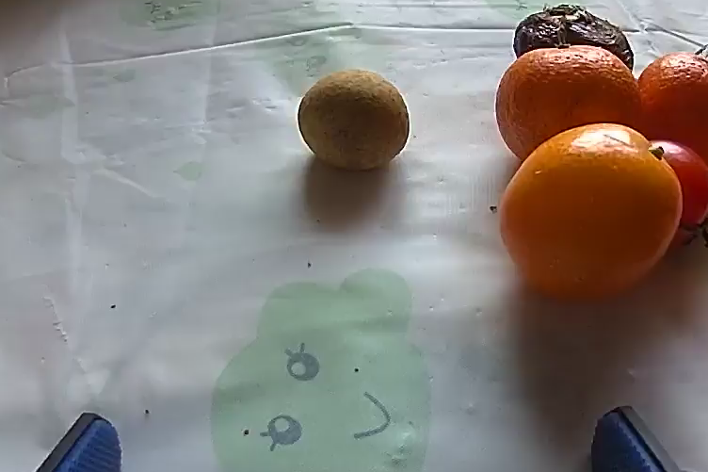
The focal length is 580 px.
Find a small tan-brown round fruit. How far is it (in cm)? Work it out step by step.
Location: (353, 116)
Opposite edges: (297, 120), (409, 120)
Apparent span = 409 - 297 = 112 px
Real span ≈ 2.9 cm
Distance = focal length · real span / apparent span = 580 · 2.9 / 112 = 15.0 cm
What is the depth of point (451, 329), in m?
0.127
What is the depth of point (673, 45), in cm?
19.8
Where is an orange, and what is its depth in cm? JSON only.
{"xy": [588, 214], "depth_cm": 10.9}
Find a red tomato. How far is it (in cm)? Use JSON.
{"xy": [699, 188], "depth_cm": 12.6}
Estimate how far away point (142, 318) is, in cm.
13.0
